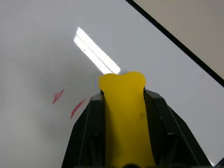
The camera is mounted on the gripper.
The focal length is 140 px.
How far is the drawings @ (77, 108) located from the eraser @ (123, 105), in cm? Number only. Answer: 4.7
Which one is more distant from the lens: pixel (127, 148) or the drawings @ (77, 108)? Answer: drawings @ (77, 108)
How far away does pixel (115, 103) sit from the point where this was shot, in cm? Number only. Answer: 9.1
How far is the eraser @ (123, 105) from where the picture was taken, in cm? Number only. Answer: 9.0
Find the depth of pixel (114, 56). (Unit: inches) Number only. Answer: 5.1
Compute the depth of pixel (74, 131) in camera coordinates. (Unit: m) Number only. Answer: 0.064
